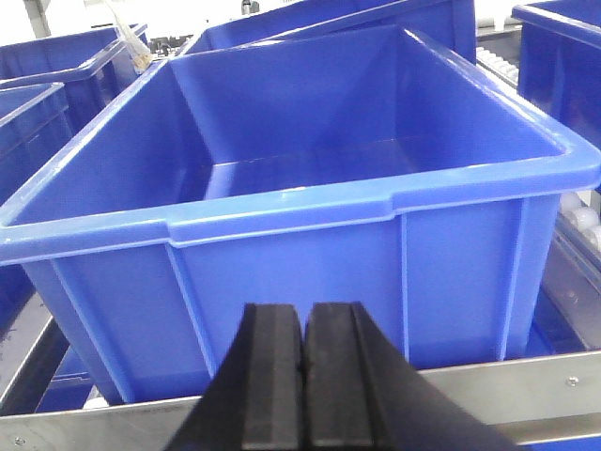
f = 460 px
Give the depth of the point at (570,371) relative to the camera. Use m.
I'd say 0.335 m.
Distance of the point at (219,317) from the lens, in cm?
About 31.0 cm.
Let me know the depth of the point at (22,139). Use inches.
Depth: 21.4 in.
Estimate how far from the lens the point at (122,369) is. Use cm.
Around 33.6 cm.
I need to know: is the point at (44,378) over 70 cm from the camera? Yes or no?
no
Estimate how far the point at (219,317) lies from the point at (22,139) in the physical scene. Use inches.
Close to 15.3 in.
